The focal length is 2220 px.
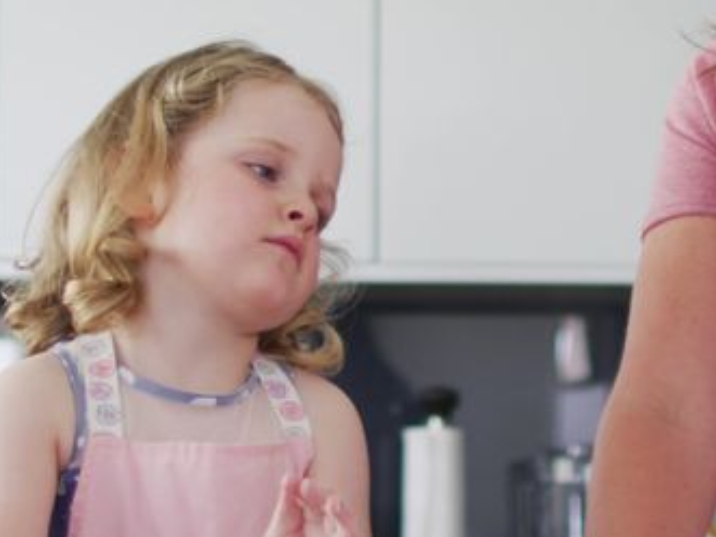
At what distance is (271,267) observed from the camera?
1577mm

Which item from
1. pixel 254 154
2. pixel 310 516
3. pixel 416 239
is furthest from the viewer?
pixel 416 239

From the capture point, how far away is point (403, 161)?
9.71 feet

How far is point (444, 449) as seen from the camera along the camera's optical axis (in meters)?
3.02

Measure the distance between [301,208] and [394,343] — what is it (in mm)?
1728

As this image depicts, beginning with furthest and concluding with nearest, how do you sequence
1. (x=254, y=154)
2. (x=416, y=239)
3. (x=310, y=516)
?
(x=416, y=239), (x=254, y=154), (x=310, y=516)

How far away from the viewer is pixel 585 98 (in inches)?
117

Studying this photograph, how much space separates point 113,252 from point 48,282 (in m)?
0.11

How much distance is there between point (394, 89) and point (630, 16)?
34 cm

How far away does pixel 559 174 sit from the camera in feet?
9.75

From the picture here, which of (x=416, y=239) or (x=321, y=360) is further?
(x=416, y=239)

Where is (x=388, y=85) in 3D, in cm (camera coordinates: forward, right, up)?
(297, 4, 24)

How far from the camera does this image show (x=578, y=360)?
10.8 feet

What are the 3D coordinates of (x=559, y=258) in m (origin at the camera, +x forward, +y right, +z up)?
(2.96, 0.27, 0.01)

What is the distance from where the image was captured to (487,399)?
3296 mm

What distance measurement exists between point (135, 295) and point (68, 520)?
0.57 feet

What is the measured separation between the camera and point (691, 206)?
1.46 meters

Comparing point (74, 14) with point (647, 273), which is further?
point (74, 14)

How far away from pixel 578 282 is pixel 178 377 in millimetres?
1413

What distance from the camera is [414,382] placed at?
330 centimetres

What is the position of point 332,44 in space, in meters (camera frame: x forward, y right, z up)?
(2.97, -0.03, 0.30)

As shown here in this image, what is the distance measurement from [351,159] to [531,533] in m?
0.65
